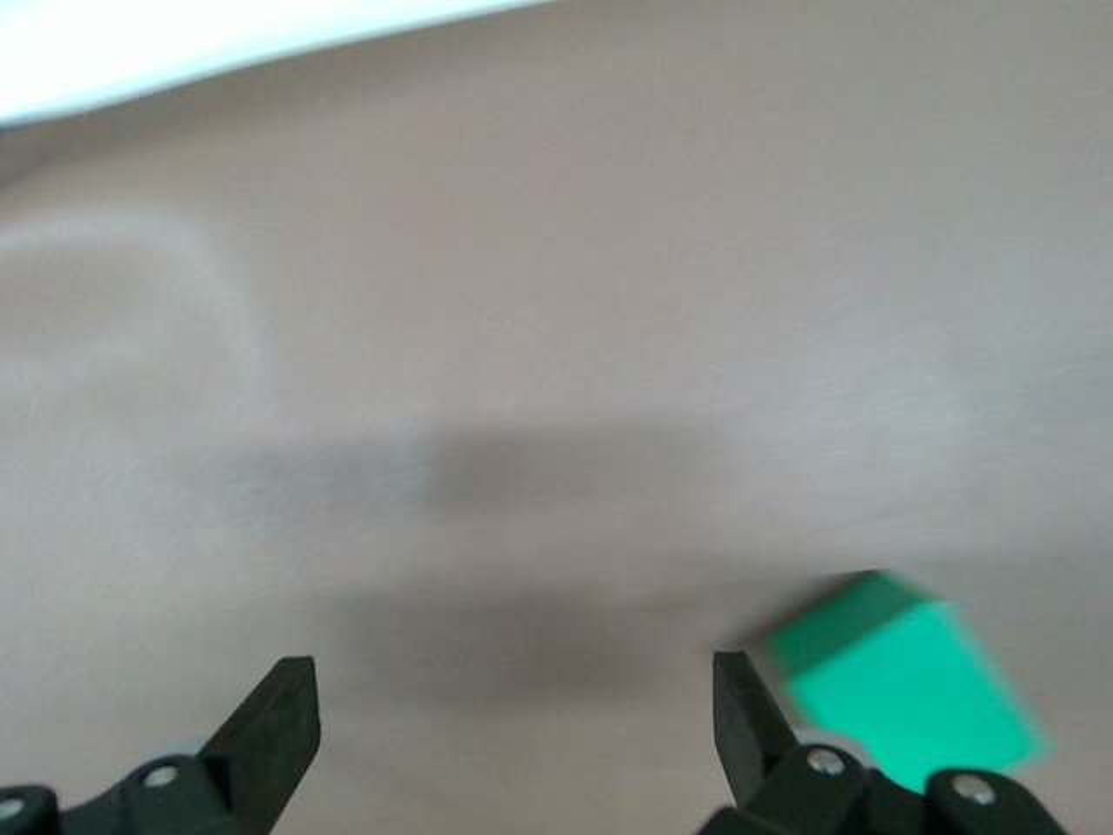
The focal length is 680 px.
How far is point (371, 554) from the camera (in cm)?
26.7
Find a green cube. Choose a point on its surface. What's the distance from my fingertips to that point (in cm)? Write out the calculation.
Where the fingertips would meet: pixel (516, 665), depth: about 16.4 cm
Green cube: pixel (882, 668), depth: about 19.0 cm
Forward = object depth - fingertip depth = 19.0 - 16.4 = 2.6 cm
Right of the fingertips: about 10.2 cm
Down from the fingertips: about 1.1 cm
Distance = sqrt(forward^2 + right^2 + down^2) = sqrt(2.6^2 + 10.2^2 + 1.1^2) = 10.6 cm
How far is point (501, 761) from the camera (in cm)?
25.6
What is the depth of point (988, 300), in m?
0.235
